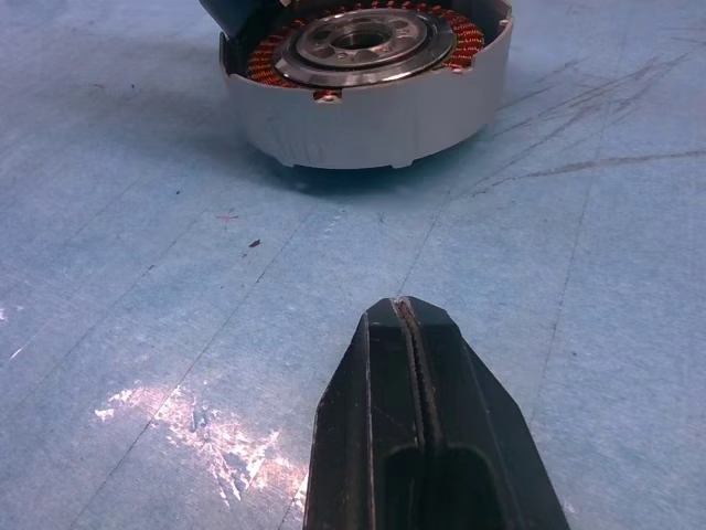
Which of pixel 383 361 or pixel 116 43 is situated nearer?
pixel 383 361

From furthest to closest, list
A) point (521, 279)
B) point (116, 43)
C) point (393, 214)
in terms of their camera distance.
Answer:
point (116, 43) → point (393, 214) → point (521, 279)

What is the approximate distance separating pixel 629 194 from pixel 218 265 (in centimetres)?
12.0

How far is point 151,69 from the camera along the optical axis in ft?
0.705

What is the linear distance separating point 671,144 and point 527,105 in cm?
4.7

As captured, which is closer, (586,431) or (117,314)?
(586,431)

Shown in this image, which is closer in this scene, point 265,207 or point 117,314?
point 117,314

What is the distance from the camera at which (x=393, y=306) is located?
94 mm

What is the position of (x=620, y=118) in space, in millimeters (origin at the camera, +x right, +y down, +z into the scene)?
(94, -50, 149)

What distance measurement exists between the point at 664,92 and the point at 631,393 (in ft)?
0.405

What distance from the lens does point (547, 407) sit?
9.0cm

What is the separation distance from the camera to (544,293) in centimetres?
10.8

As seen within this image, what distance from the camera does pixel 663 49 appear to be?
0.572 ft

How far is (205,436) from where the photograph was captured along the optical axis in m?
0.095

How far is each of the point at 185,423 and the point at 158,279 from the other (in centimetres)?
4.5

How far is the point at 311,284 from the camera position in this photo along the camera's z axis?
11.8 centimetres

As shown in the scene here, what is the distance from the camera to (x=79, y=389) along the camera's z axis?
0.346 ft

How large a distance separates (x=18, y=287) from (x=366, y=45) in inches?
5.38

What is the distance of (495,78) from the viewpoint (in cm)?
12.4

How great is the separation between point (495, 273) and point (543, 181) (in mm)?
40

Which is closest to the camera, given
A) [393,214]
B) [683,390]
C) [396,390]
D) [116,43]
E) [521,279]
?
[396,390]

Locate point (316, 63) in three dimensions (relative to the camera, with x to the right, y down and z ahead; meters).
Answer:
(-0.010, -0.065, 0.140)

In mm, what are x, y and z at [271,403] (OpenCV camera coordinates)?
(-17, 31, 98)
